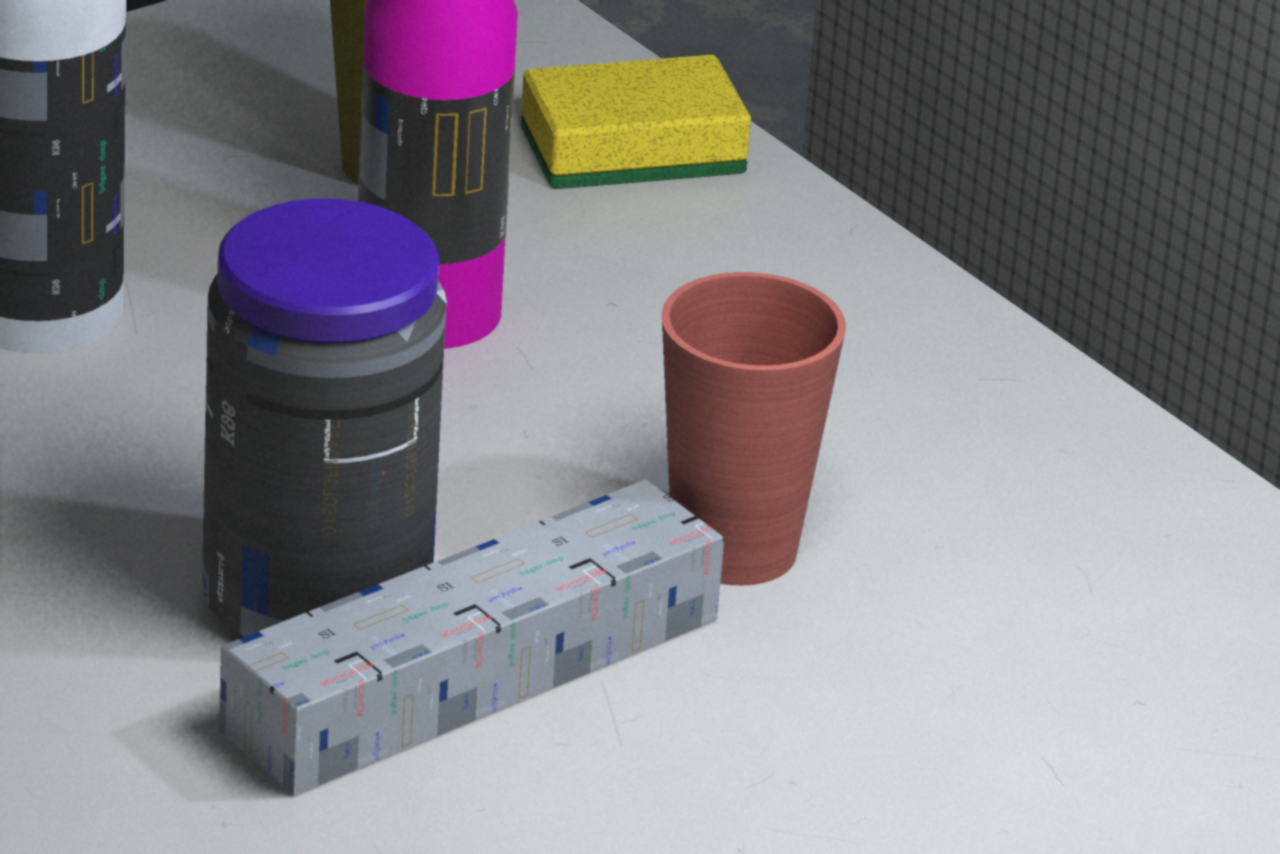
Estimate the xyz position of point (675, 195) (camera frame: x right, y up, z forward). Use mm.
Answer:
(15, 98, 2204)

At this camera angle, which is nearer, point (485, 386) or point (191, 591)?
point (191, 591)

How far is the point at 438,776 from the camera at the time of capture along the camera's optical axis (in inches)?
72.93

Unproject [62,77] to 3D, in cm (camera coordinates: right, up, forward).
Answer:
(-22.2, 13.4, 200.4)

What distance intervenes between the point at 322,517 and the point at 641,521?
0.129 metres

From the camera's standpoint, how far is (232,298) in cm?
184.2

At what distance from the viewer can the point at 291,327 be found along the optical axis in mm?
1830

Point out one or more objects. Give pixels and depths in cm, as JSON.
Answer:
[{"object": "jar", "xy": [319, 408], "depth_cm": 184.3}, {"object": "box", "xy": [468, 635], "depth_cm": 185.9}]

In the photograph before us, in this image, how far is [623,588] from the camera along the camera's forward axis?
1899 mm

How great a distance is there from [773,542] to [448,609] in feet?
0.481

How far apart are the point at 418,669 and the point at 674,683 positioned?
0.361 ft

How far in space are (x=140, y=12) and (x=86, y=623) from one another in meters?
0.468

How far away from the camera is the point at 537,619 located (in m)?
1.876

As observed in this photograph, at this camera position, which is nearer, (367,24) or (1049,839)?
(1049,839)

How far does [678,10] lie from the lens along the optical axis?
3.916 m

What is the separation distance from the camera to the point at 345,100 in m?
2.175

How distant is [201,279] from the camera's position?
212.4cm
